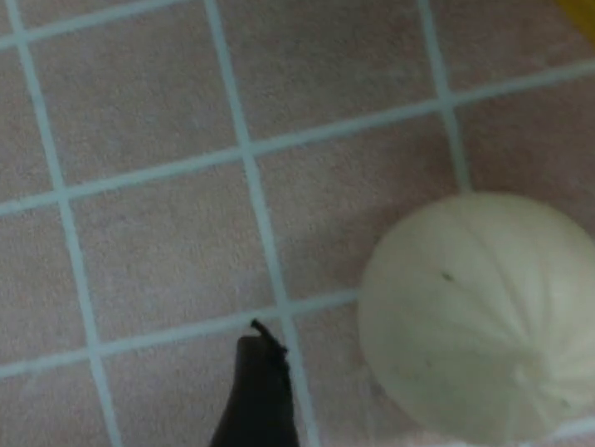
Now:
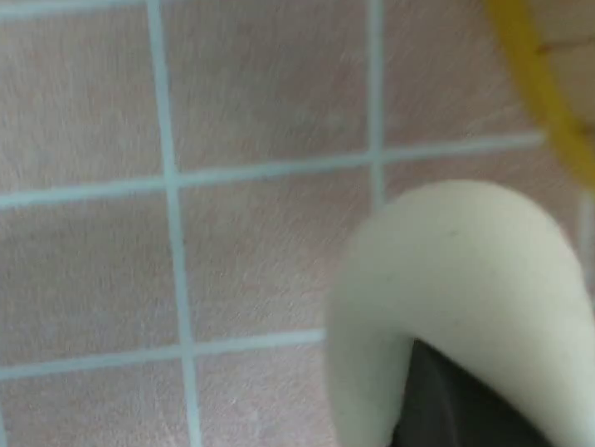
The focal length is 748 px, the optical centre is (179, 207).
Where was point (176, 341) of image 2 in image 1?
[272, 302]
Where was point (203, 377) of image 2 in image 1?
[302, 331]
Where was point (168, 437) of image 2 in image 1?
hidden
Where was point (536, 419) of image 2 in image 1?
on the gripper
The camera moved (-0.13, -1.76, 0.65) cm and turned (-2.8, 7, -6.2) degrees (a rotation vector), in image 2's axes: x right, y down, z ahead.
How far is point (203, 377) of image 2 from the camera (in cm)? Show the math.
Match in image 1: (302, 331)
Lens distortion: small
Corrected for the turn = (302, 331) rotated by (2.8, -7, 6.2) degrees = (197, 300)
Disparity in y = 300 - 377 = -77 px
Pixels from centre = 300 - 207 = 93 px
Depth = (focal length * move down - pixels from centre * move ahead) / disparity = (748 * (-1.76) - 93 * 0.65) / (-77) = (-1316.48 - 60.45) / (-77) = -1376.93 / (-77) = 17.9 cm
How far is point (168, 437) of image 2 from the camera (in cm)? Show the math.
Match in image 1: hidden, so can't triangulate
Depth by eye: about 18.1 cm
